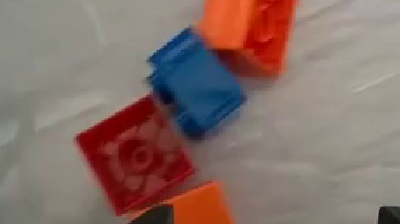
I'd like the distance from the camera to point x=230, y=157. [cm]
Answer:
Roughly 17.6 centimetres.
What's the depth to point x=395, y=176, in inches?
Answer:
Roughly 6.9 inches.
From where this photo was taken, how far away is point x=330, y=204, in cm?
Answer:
Roughly 17.3 centimetres.
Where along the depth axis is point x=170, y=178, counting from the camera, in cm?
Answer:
Roughly 15.7 centimetres.
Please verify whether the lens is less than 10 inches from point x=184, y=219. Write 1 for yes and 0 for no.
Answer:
1
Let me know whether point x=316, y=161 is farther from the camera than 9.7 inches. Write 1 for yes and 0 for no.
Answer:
0
